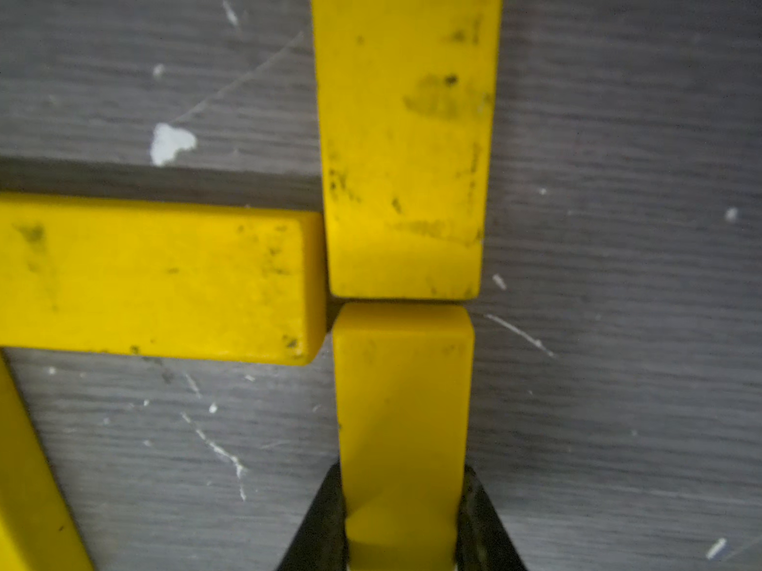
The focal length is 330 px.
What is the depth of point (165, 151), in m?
0.07
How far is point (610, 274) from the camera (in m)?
0.07
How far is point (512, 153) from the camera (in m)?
0.07
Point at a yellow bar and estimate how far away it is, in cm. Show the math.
Location: (87, 275)
Edges: (137, 354), (147, 202)
Apparent span = √((147 - 137)² + (354 - 202)²) = 152 px
True span ≈ 2.9 cm
Distance from the camera = focal length × true span / apparent span = 330 × 2.9 / 152 = 6.3 cm
